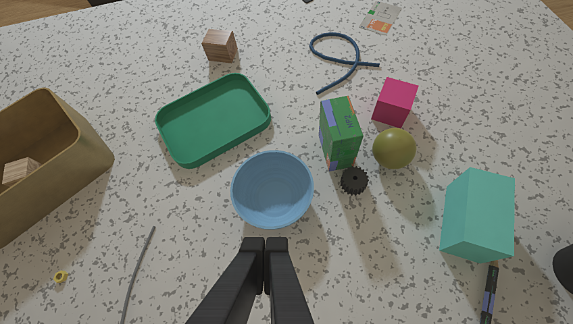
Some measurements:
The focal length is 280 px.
- the tray near [212, 120] camera depth: 0.46 meters
- nearer item, the block near [479, 217] vs the gear near [354, 180]: the block
- depth to the pencil near [490, 293]: 0.32 meters
- the box near [339, 133] vs point [517, 174] nearer: the box near [339, 133]
- range to the ball near [394, 148]: 0.36 meters
- distance from camera to the bowl near [271, 190]: 0.40 meters
- point [56, 212] depth from viewpoint: 0.41 meters
